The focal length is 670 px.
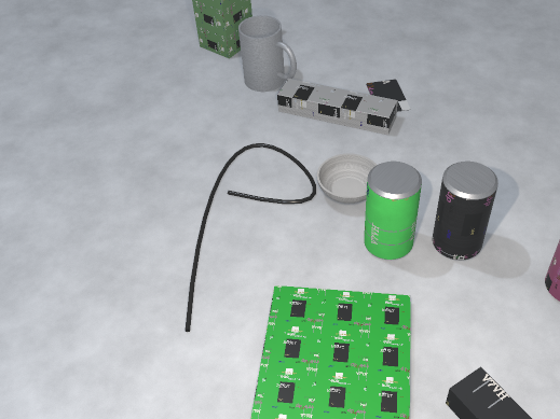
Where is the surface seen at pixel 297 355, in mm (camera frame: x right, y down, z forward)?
(20, 169, 770)

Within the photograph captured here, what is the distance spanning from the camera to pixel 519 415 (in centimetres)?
68.0

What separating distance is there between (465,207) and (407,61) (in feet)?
1.530

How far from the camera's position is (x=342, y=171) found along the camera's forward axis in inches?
38.70

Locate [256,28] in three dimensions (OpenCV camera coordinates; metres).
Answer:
(-0.039, -0.303, 1.130)

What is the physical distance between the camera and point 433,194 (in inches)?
37.59

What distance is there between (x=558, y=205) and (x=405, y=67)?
15.15 inches

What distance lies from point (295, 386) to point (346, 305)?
0.411 feet

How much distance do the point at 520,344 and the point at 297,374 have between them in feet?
0.875

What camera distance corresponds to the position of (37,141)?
3.556 ft

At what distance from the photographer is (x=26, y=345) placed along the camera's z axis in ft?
2.685

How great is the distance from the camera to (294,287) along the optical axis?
33.02 inches

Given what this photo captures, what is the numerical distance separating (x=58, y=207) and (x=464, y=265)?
57.6cm

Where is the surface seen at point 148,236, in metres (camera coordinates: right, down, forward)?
(-0.181, 0.037, 0.930)

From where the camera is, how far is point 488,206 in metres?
0.799

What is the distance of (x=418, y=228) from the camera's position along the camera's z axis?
2.990 feet

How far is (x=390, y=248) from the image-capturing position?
855 millimetres

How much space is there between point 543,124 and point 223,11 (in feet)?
1.832
